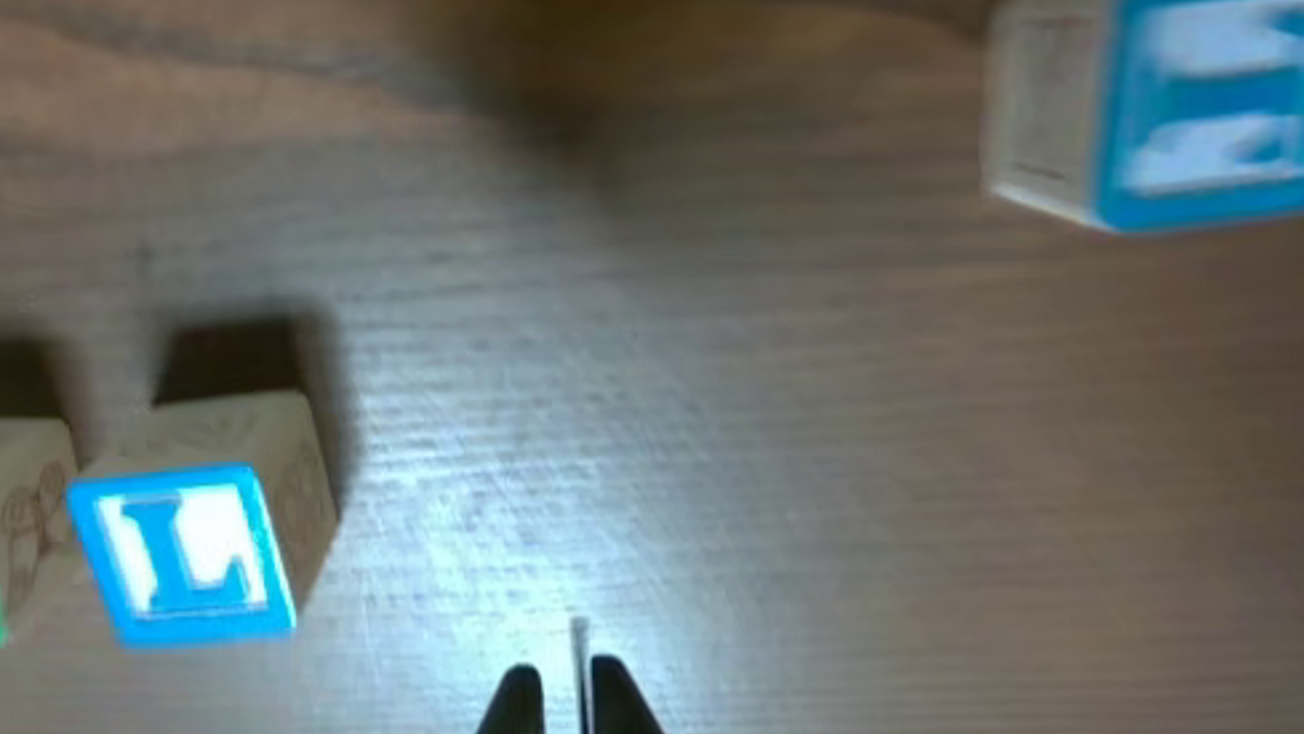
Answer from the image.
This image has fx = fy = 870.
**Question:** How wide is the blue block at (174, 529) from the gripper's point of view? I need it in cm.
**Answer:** 2.9

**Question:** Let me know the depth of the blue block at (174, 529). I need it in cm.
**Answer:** 13.0

